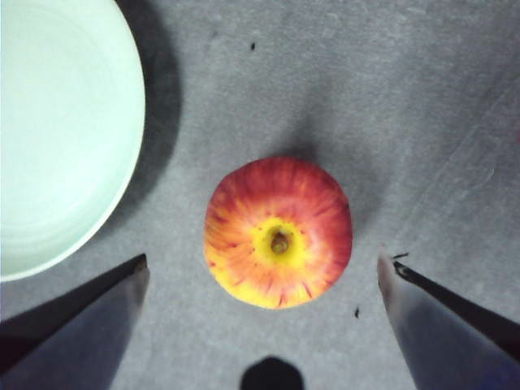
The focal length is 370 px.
Q: Along the gripper's pointing direction, how far is the fingertip plane from the cream-white plate @ column 73, row 87? Answer in centimetres. Round it.
A: 12 centimetres
Q: Moving forward 1 centimetre along where it's aimed, does the hand stay short of the apple @ column 279, row 229? (Y/N)
A: Y
Q: Check: the cream-white plate @ column 73, row 87 lies to the left of the end effector? (Y/N)
A: Y
Q: In the gripper frame, how far must I translate up or down so I'm aligned with the cream-white plate @ column 73, row 87? Answer in centimetres. Round it.
A: Up by 5 centimetres
